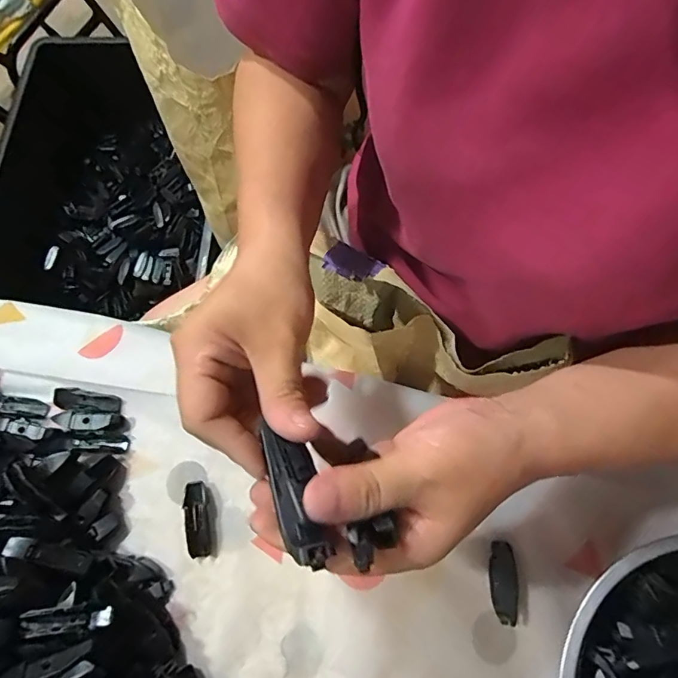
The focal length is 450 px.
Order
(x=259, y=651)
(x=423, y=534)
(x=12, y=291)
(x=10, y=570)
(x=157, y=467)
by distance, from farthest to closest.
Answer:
(x=12, y=291) → (x=157, y=467) → (x=259, y=651) → (x=10, y=570) → (x=423, y=534)

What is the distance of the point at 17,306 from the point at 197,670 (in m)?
0.33

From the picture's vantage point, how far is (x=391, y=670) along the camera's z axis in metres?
0.31

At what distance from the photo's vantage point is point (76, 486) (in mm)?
336

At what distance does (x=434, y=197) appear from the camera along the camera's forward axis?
254 mm

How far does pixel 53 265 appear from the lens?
84.6 cm

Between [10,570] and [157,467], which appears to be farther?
[157,467]

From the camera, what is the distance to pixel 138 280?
799mm

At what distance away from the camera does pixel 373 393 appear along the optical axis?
36.7cm

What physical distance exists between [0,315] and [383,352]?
336 millimetres

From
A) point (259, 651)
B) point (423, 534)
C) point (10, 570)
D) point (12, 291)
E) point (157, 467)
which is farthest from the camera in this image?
point (12, 291)

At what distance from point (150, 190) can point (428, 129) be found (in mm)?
782

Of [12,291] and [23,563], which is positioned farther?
[12,291]

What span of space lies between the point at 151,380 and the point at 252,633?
204 mm

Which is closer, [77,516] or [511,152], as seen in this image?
[511,152]

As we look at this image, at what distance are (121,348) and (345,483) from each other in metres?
0.28

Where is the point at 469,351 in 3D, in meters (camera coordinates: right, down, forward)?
(0.104, 0.010, 0.364)

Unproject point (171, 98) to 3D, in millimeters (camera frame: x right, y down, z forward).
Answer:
(-163, -235, 444)

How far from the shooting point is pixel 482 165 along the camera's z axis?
222 millimetres

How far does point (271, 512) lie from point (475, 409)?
10.7 cm

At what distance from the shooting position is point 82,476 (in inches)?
13.27

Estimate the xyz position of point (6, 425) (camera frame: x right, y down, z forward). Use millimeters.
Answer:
(-261, 68, 355)

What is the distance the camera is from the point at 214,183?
21.14 inches
